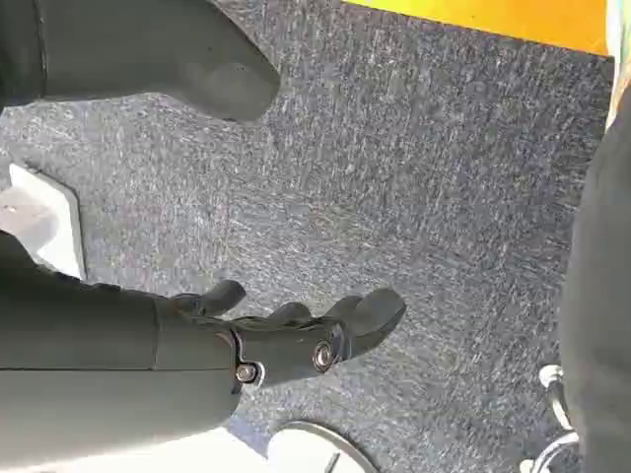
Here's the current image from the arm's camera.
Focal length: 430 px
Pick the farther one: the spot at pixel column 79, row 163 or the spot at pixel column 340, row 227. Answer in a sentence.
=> Comparing how far the spot at pixel column 79, row 163 and the spot at pixel column 340, row 227 are from the camera, the farther is the spot at pixel column 79, row 163.
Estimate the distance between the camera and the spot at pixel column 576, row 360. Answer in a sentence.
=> The photo places the spot at pixel column 576, row 360 at a depth of 226 millimeters.
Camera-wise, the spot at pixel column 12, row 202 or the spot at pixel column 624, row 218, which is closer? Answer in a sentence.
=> Comparing how far the spot at pixel column 12, row 202 and the spot at pixel column 624, row 218 are from the camera, the nearer is the spot at pixel column 624, row 218.
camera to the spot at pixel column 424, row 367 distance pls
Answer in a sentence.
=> From where the picture was taken, the spot at pixel column 424, row 367 is about 740 millimeters away.
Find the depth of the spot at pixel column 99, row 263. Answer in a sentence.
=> Along the camera's viewing axis, the spot at pixel column 99, row 263 is 1122 millimeters out.
